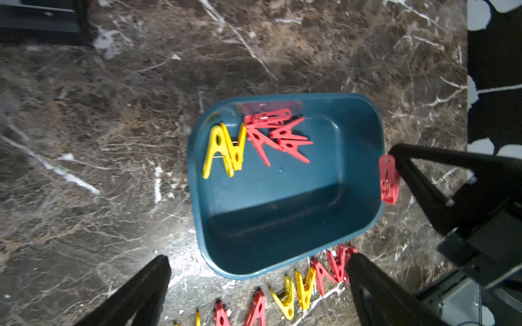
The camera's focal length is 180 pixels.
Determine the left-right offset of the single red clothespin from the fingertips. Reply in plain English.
Roughly 140 mm to the right for the single red clothespin.

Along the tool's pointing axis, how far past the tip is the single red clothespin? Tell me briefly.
98 mm.

